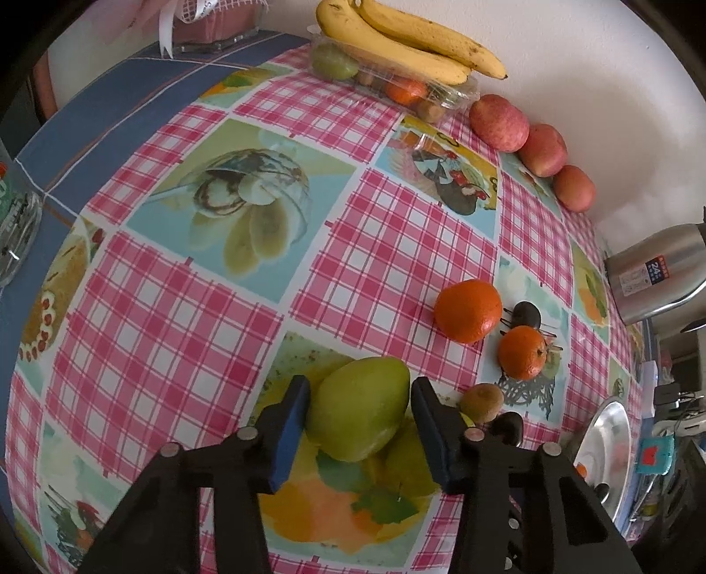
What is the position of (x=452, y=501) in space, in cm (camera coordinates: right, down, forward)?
(6.0, 12.0, 13.2)

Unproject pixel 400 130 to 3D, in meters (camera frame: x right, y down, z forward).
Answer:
(0.039, -0.164, 0.206)

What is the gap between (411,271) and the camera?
0.166m

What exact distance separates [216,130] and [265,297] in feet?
0.468

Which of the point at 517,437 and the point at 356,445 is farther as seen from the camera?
the point at 517,437

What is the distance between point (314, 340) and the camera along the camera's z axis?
0.444 feet

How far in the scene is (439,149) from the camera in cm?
21.5

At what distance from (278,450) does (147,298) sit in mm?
106

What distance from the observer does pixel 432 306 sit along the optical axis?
0.164 m

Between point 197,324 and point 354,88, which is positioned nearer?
point 197,324

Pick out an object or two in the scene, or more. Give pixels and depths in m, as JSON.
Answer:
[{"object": "green mango", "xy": [360, 409], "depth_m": 0.101}, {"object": "checked tabletop", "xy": [185, 309], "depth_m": 0.117}]

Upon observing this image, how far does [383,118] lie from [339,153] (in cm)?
7.7

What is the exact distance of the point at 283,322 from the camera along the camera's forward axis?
13.2 centimetres

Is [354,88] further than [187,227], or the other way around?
[354,88]

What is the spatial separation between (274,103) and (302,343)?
198 millimetres

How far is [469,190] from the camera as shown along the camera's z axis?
209 millimetres

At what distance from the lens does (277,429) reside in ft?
0.266

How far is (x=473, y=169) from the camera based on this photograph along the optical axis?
0.730 feet
